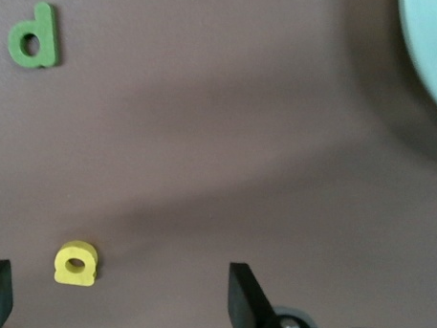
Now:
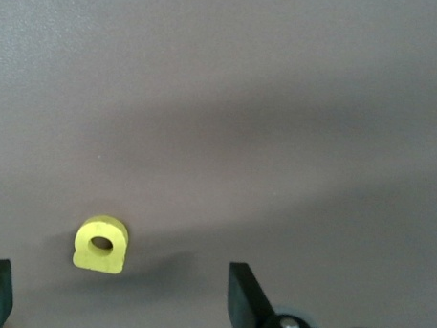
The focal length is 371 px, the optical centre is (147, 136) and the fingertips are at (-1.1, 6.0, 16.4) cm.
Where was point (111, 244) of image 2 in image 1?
[84, 263]
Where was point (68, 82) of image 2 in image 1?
[38, 138]
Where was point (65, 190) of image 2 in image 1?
[44, 223]
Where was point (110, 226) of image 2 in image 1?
[81, 249]
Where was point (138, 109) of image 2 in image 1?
[95, 157]
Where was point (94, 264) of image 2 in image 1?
[71, 279]
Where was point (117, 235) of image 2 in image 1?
[87, 256]
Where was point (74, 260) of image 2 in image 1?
[55, 277]
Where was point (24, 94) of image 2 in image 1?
[4, 150]
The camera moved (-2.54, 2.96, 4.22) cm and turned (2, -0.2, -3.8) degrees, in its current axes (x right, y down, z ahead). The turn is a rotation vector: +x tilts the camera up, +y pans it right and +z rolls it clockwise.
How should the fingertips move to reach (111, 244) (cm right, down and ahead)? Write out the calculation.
Match in image 1: (84, 263)
Lens distortion: small
Without the rotation = (84, 263) rotated by (-2, 0.2, 3.8) degrees = (76, 273)
Shift in x = 76 - 111 = -35 px
Pixels from centre = 76 - 147 = -71 px
Depth = (focal length × move right - pixels from centre × move ahead) / shift = (371 × (-2.54) - (-71) × 4.22) / (-35) = (-942.34 - (-299.62)) / (-35) = -642.72 / (-35) = 18.4 cm
Right of the camera = (x - centre x) × depth / focal length = (111 - 147) × 18.4 / 371 = -1.8 cm
Down from the camera = (y - centre y) × depth / focal length = (244 - 136) × 18.4 / 371 = 5.4 cm
From the fingertips = (right, down, depth) - fingertips = (-1.8, 5.4, 18.4) - (-1.1, 6.0, 16.4) = (-0.7, -0.6, 2.0) cm
If I closed now, would that point be between the fingertips? no
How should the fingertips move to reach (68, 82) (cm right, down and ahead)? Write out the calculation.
Match in image 1: (38, 138)
Lens distortion: small
Without the rotation = (38, 138) rotated by (-2, 0.2, 3.8) degrees = (39, 144)
Shift in y = 144 - 82 = 62 px
Pixels from centre = 144 - 136 = 8 px
Depth = (focal length × move down - pixels from centre × move ahead) / shift = (371 × 2.96 - 8 × 4.22) / 62 = (1098.16 - 33.76) / 62 = 1064.4 / 62 = 17.2 cm
Right of the camera = (x - centre x) × depth / focal length = (68 - 147) × 17.2 / 371 = -3.7 cm
Down from the camera = (y - centre y) × depth / focal length = (82 - 136) × 17.2 / 371 = -2.5 cm
From the fingertips = (right, down, depth) - fingertips = (-3.7, -2.5, 17.2) - (-1.1, 6.0, 16.4) = (-2.6, -8.5, 0.8) cm
If I closed now, would that point be between the fingertips? no
